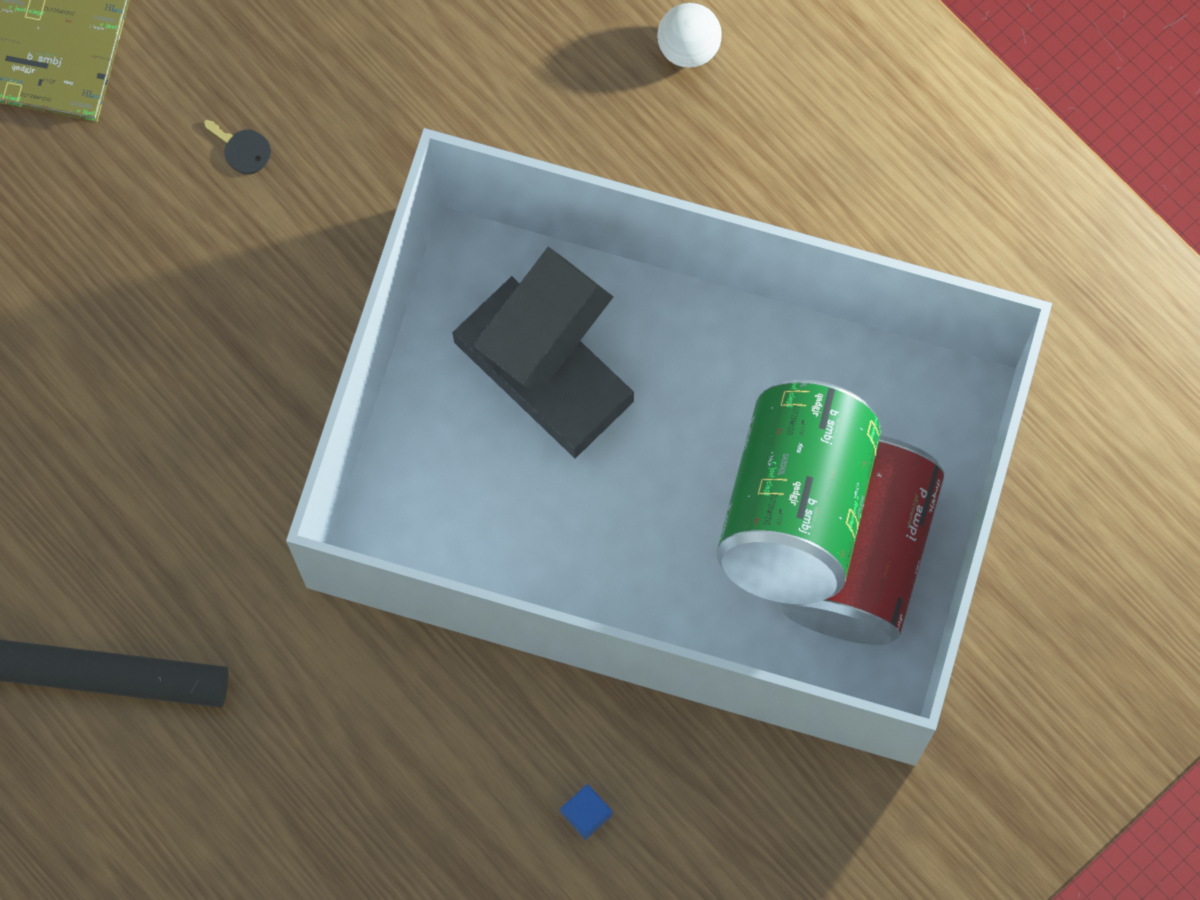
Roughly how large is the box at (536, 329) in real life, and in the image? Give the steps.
True size ~ 7.4 cm
Opposite edges: (505, 370), (581, 271)
Size in pixels = sqrt((581 - 505)**2 + (370 - 271)**2) = 125 px
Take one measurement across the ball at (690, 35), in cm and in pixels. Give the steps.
True size ~ 3.9 cm
Opposite edges: (658, 35), (720, 35)
Size in pixels = 720 - 658 = 62 px
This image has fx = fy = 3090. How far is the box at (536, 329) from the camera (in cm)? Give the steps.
Depth = focal length * true size / size in pixels = 3090 * 7.4 / 125 = 182.9 cm
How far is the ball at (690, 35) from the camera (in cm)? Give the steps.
Depth = focal length * true size / size in pixels = 3090 * 3.9 / 62 = 194.4 cm
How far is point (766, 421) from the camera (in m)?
1.753
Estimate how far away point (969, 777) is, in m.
1.829
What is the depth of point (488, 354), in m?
1.840
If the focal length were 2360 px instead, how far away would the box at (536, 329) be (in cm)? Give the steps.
Depth = focal length * true size / size in pixels = 2360 * 7.4 / 125 = 139.7 cm
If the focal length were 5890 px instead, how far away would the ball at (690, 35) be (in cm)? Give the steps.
Depth = focal length * true size / size in pixels = 5890 * 3.9 / 62 = 370.5 cm
